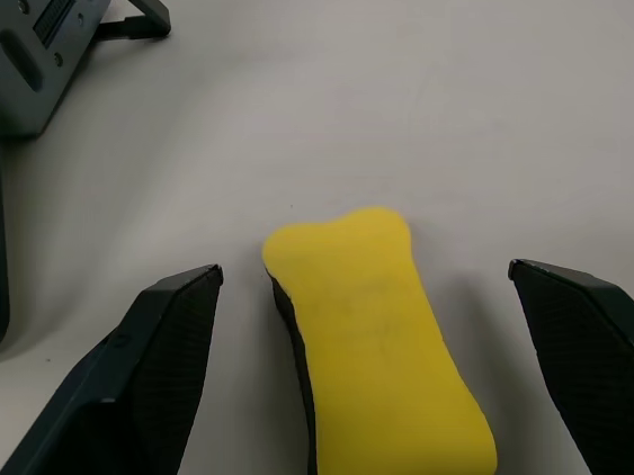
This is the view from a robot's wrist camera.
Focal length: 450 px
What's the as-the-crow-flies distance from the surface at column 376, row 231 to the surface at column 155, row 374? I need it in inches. roughly 2.5 in
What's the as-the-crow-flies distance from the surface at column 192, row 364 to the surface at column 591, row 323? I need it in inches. roughly 2.7 in
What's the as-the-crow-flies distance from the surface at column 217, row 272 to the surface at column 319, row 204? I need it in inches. roughly 1.9 in
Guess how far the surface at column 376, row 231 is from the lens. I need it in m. roughly 0.112 m
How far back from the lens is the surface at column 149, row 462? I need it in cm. roughly 6.4 cm
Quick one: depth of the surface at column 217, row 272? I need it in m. roughly 0.091 m
